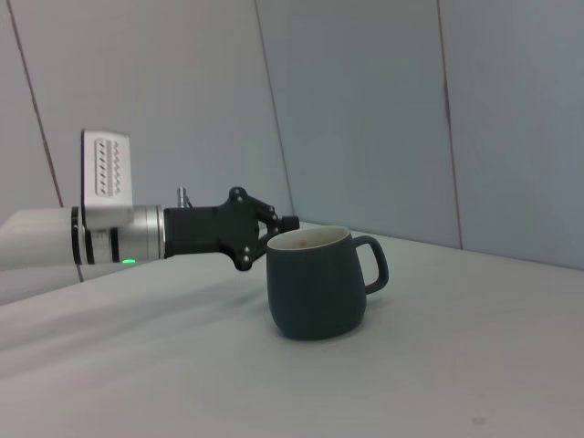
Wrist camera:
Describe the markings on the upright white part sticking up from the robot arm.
Rows of small slanted marks
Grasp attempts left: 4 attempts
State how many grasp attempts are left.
There are 4 grasp attempts left.
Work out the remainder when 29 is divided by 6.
5
Which sits further from the lens, the surface at (96, 213) or the surface at (91, 92)? Return JSON.
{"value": "surface at (91, 92)"}
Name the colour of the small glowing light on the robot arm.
Green
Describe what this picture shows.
A robot arm with a black gripper reaches towards a dark grey mug on a white surface, with pale panelled walls behind.
If you stretched a string from the surface at (213, 380) straight to the cup at pixel (315, 292), how long would it be? Use centimeters. Return JSON.
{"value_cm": 11.4}
